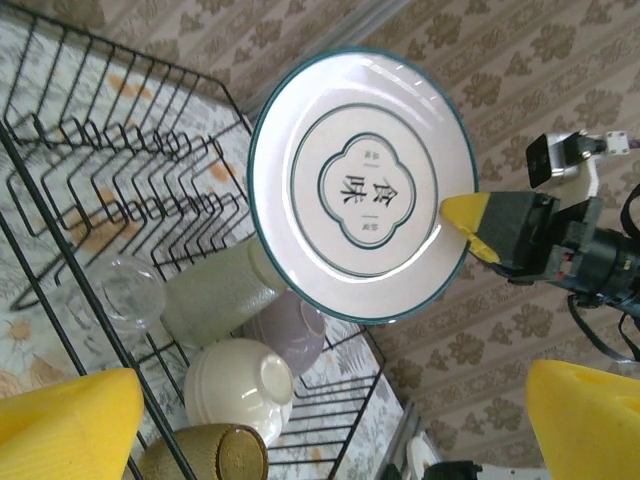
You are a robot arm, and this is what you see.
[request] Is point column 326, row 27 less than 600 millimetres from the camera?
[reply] no
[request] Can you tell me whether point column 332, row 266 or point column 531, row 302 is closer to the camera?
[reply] point column 332, row 266
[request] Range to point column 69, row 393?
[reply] 78 millimetres
